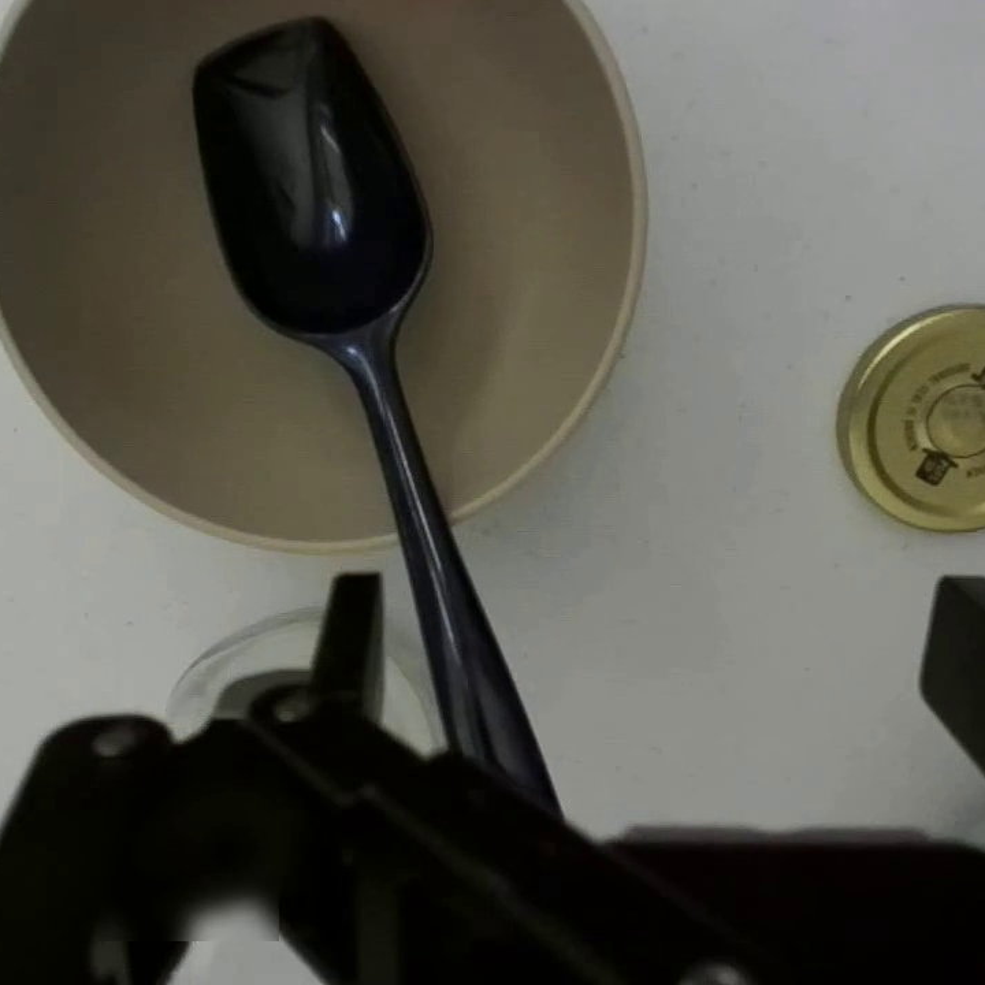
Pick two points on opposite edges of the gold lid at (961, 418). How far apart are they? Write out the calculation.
Real span: about 6.5 cm
Edges: (961, 307), (961, 530)
Span in pixels = 530 - 307 = 223 px
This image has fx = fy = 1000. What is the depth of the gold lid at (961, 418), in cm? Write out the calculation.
Distance from the camera = focal length * real span / span in pixels = 1000 * 6.5 / 223 = 29.1 cm
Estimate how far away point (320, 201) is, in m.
0.250
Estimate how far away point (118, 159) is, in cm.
26.4
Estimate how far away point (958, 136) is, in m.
0.278
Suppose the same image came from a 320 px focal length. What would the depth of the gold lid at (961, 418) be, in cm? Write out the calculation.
Distance from the camera = focal length * real span / span in pixels = 320 * 6.5 / 223 = 9.3 cm
